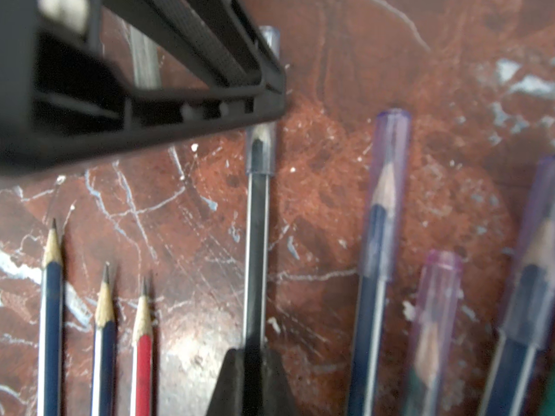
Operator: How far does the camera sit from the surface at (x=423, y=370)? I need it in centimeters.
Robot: 8.6
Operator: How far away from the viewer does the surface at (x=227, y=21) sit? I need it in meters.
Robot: 0.070
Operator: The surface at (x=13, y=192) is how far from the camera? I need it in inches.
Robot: 4.7
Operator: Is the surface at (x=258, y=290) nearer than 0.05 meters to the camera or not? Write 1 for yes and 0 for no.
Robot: 0
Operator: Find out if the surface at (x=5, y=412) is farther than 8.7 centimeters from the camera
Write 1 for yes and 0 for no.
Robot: 1
